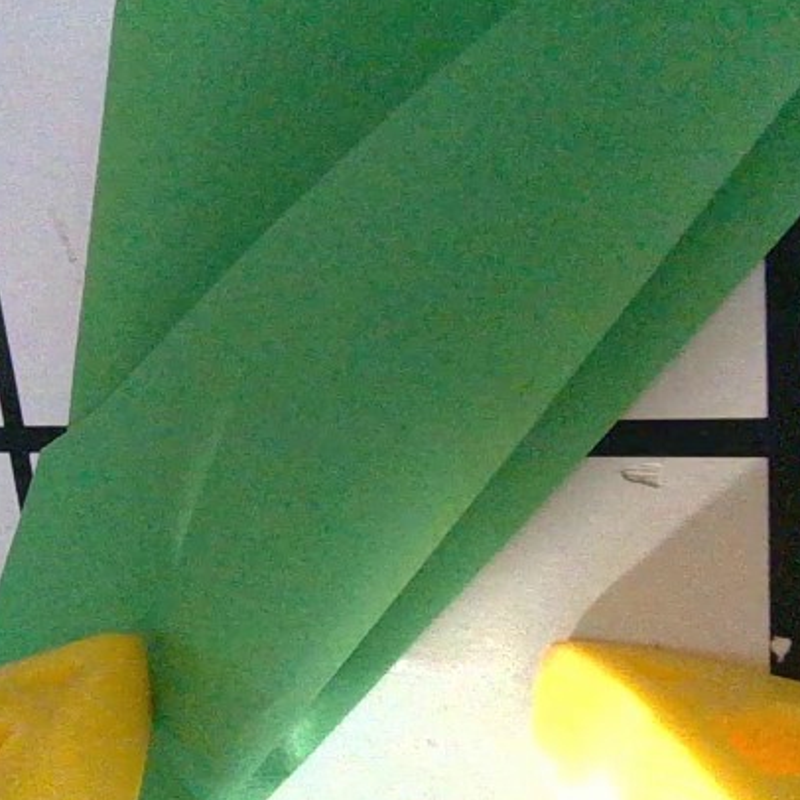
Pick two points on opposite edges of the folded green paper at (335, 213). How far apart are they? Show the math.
Actual span ≈ 7.5 cm
Edges: (114, 12), (591, 446)
Span in the image = sqrt((591 - 114)^2 + (446 - 12)^2) = 645 px
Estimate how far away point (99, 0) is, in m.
0.094
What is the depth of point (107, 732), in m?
0.080
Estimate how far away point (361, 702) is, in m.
0.101
